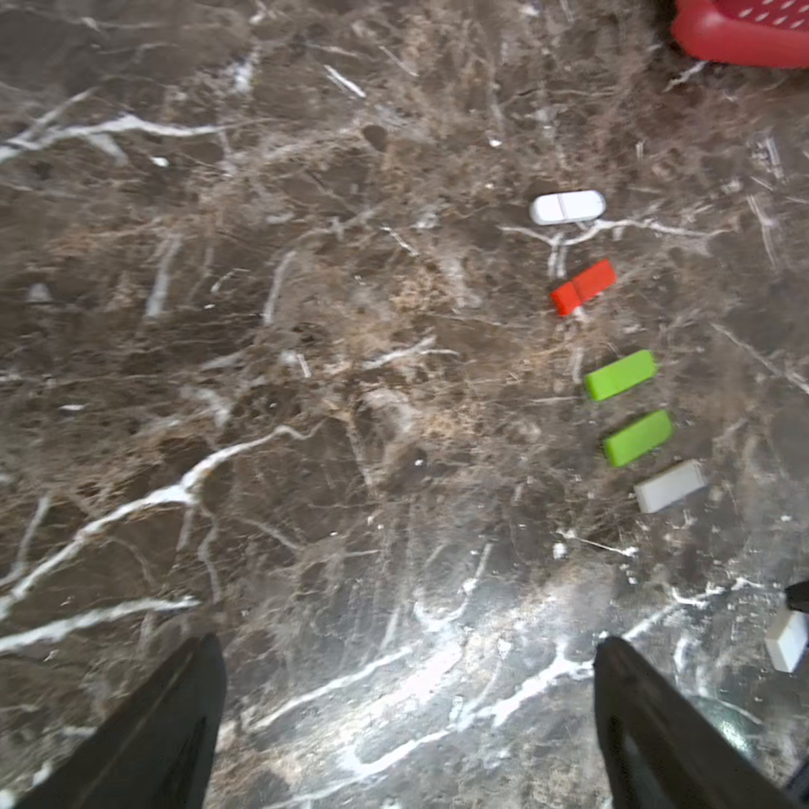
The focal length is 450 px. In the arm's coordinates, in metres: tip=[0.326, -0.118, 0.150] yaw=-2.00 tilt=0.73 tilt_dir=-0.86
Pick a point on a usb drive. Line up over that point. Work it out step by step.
Usb drive: pixel (786, 641)
Spot straight below the gripper: (303, 566)
Error right in the image ≈ 0.265 m
Error up in the image ≈ -0.045 m
Image right, in the arm's axes = (cos(yaw), sin(yaw)) = (cos(-2.00), sin(-2.00)) = (-0.416, -0.909)
Image up, in the arm's axes = (-sin(yaw), cos(yaw)) = (0.909, -0.416)
Move = error right · image right + error up · image up = 0.265 · (-0.416, -0.909) + (-0.045) · (0.909, -0.416) = (-0.151, -0.222) m
Goal = tip + move = (0.326, -0.118) + (-0.151, -0.222) = (0.175, -0.340) m
Length of the move = √((-0.151)² + (-0.222)²) = 0.268 m
Lined up already (within 0.02 m)? 0.268 ≥ 0.02, so no
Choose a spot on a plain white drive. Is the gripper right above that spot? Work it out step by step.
Plain white drive: pixel (670, 485)
Spot straight below the gripper: (303, 566)
Error right in the image ≈ 0.247 m
Error up in the image ≈ 0.038 m
Image right, in the arm's axes = (cos(yaw), sin(yaw)) = (cos(-2.00), sin(-2.00)) = (-0.416, -0.909)
Image up, in the arm's axes = (-sin(yaw), cos(yaw)) = (0.909, -0.416)
Move = error right · image right + error up · image up = 0.247 · (-0.416, -0.909) + 0.038 · (0.909, -0.416) = (-0.068, -0.240) m
Goal = tip + move = (0.326, -0.118) + (-0.068, -0.240) = (0.258, -0.358) m
Length of the move = √((-0.068)² + (-0.240)²) = 0.249 m
Lined up (within 0.02 m)? 0.249 ≥ 0.02, so no
